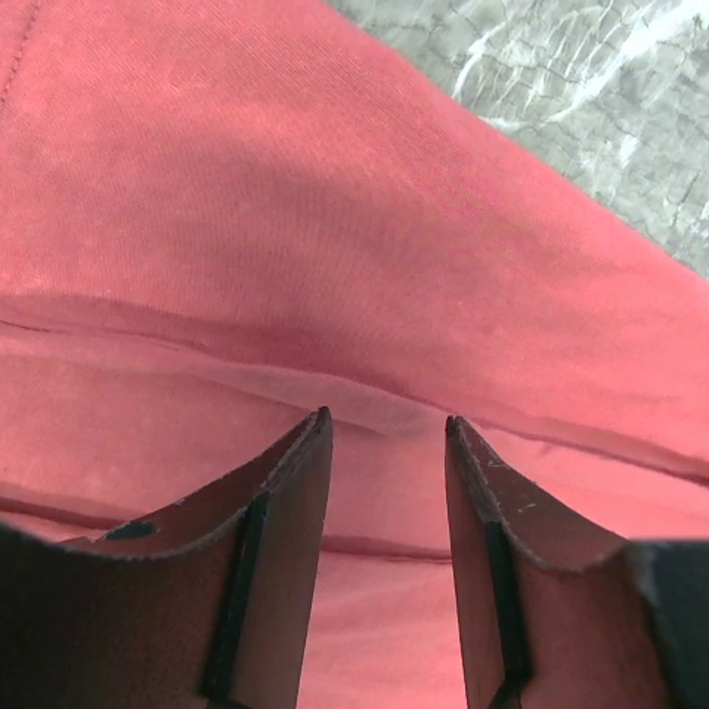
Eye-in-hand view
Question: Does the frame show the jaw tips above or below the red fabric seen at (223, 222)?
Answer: below

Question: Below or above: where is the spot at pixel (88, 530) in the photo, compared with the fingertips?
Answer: below

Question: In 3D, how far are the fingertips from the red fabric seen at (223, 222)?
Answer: 2.7 inches

